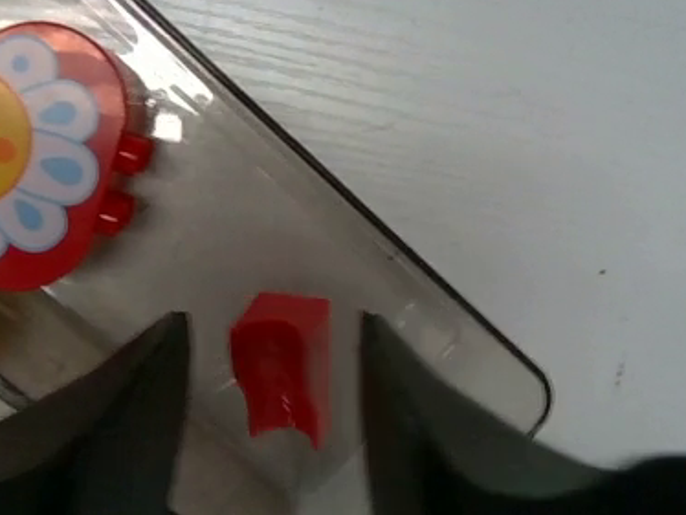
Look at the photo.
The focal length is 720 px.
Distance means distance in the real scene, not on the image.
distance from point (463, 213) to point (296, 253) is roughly 2 in
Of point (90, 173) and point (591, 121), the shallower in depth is point (90, 173).
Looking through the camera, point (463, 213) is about 9 in away.
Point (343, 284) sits 8 in from the camera.
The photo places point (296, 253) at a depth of 8 in.
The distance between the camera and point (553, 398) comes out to 9 in.
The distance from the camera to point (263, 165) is 8 in.
